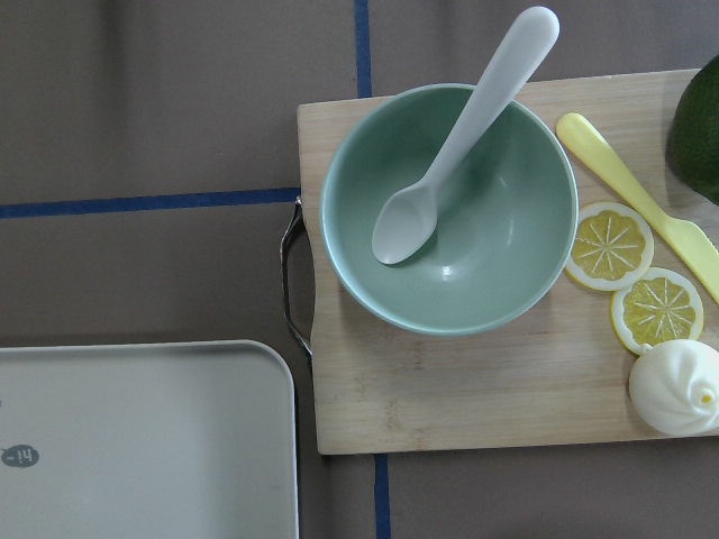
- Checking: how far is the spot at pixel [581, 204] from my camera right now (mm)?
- 345mm
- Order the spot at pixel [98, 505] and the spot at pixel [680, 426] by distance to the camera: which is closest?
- the spot at pixel [680, 426]
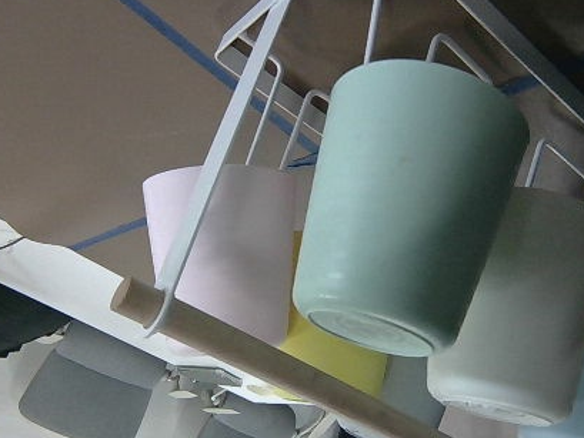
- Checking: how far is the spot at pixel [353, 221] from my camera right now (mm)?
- 207mm
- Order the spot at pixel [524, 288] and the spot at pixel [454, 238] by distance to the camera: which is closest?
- the spot at pixel [454, 238]
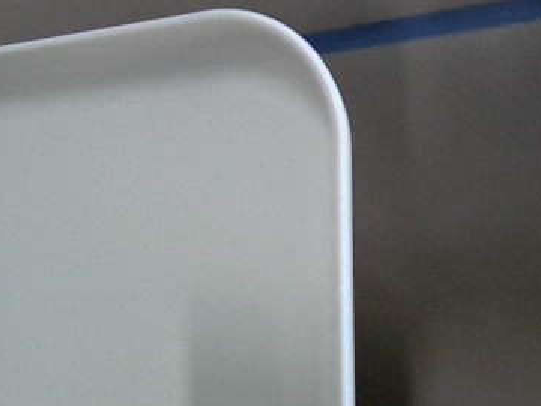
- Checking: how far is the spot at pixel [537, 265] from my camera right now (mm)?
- 253mm
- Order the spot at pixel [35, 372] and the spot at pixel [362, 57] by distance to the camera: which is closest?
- the spot at pixel [35, 372]
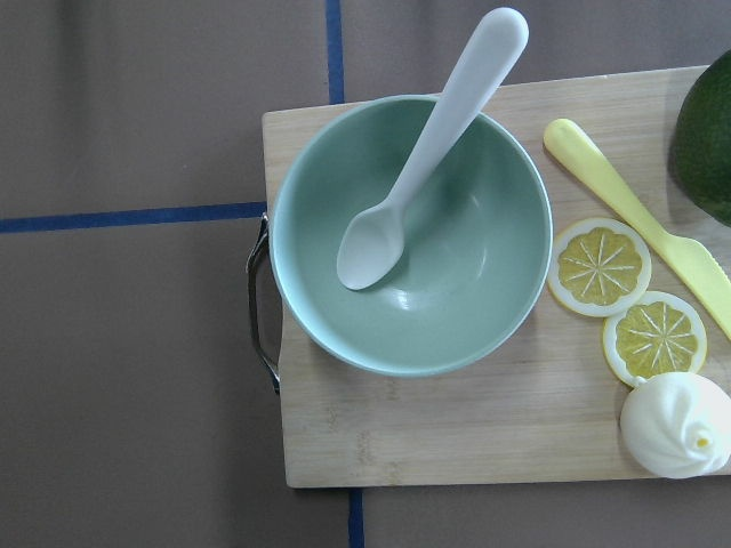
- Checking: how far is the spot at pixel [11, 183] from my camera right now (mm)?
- 374mm
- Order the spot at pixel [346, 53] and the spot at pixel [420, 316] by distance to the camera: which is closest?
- the spot at pixel [420, 316]
